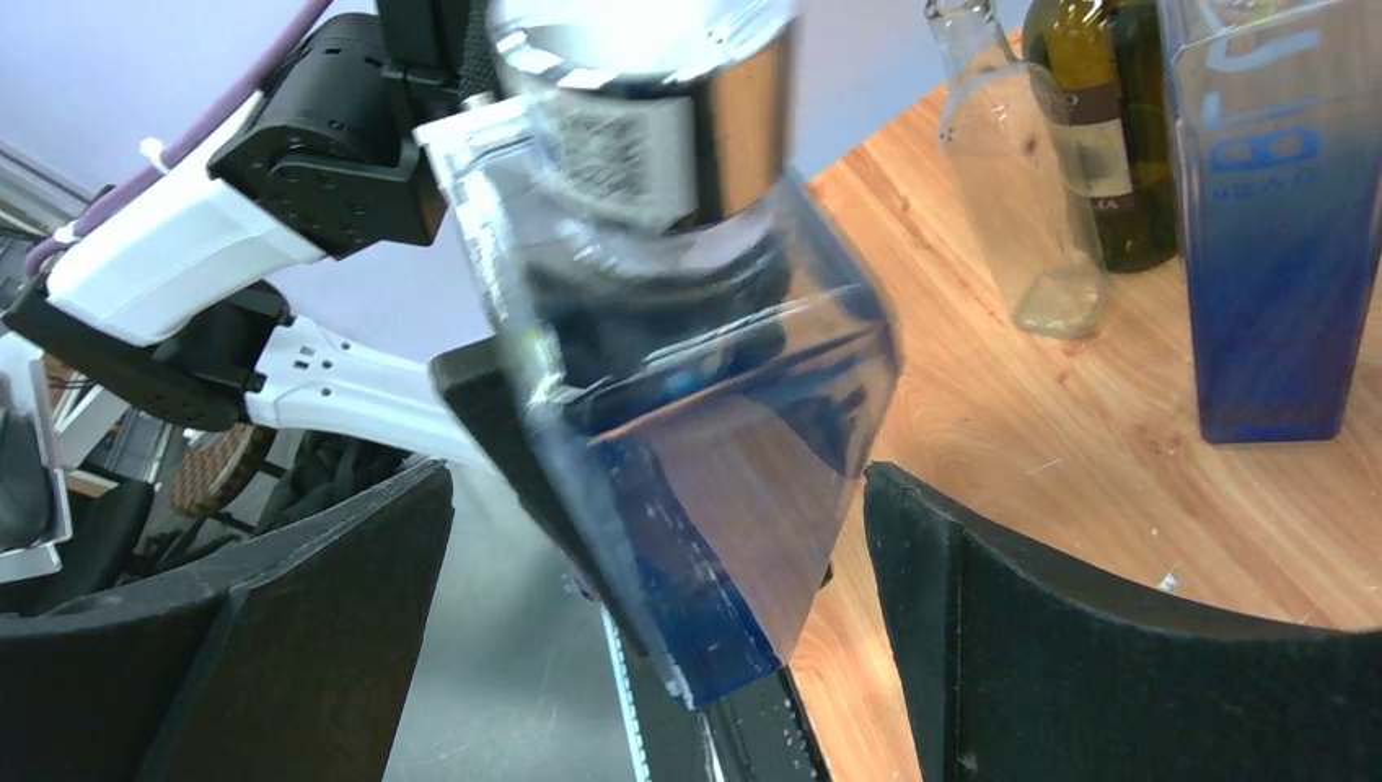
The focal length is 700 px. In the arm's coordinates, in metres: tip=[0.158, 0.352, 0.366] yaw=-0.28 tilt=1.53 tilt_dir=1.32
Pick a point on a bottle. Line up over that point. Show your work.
Bottle: pixel (1091, 39)
Spot straight below the gripper: (1001, 754)
Error right in the picture ≈ 0.158 m
Error up in the picture ≈ 0.276 m
Picture right, in the arm's axes = (cos(yaw), sin(yaw)) = (cos(-0.28), sin(-0.28)) = (0.961, -0.276)
Picture up, in the arm's axes = (-sin(yaw), cos(yaw)) = (0.276, 0.961)
Move = error right · picture right + error up · picture up = 0.158 · (0.961, -0.276) + 0.276 · (0.276, 0.961) = (0.228, 0.222) m
Goal = tip + move = (0.158, 0.352) + (0.228, 0.222) = (0.386, 0.574) m
Distance to move = √(0.228² + 0.222²) = 0.318 m
Already lined up (within 0.02 m)? 0.318 ≥ 0.02, so no
